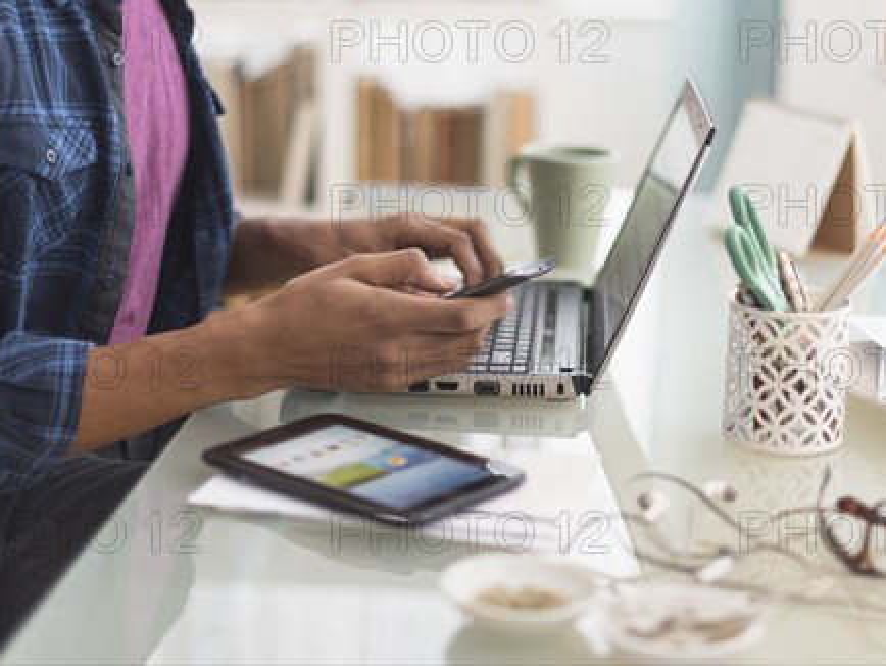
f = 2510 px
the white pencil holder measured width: 0.08 meters.
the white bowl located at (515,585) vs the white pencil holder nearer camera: The white bowl.
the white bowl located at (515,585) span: 0.09 meters.
